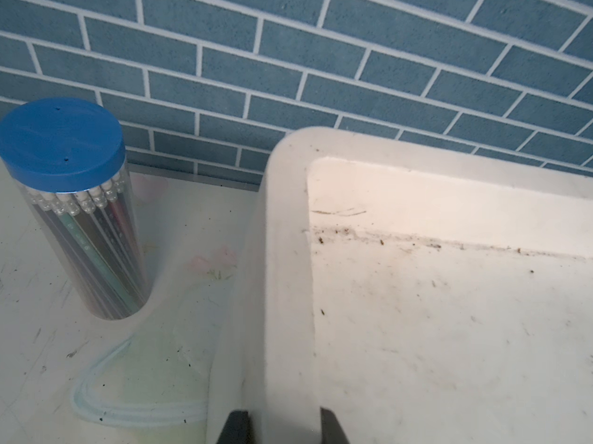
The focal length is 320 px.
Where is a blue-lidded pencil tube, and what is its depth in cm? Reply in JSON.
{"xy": [60, 138], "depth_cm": 19.2}
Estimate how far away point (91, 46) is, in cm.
34.8
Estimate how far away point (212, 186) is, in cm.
46.3
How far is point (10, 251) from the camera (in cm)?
34.9
